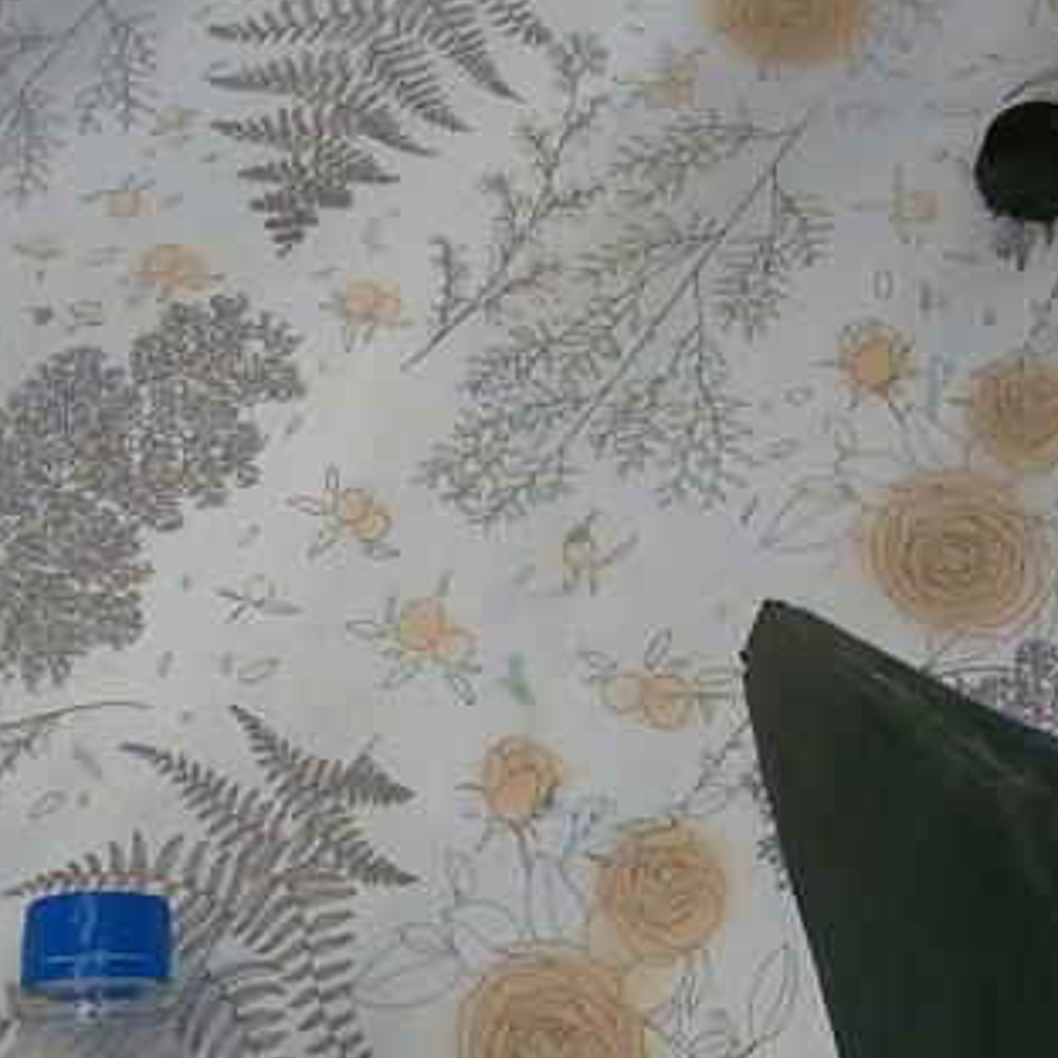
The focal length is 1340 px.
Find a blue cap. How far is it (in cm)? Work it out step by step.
Position in the image: (79, 934)
Edge pixels: (25, 941), (171, 941)
Span in pixels = 171 − 25 = 146 px
Actual span ≈ 2.9 cm
Distance = focal length × actual span / span in pixels = 1340 × 2.9 / 146 = 26.6 cm
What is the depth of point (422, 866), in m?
0.301
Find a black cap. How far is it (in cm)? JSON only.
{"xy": [1046, 154], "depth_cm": 34.1}
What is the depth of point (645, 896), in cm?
29.1
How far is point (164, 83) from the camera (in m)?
0.406
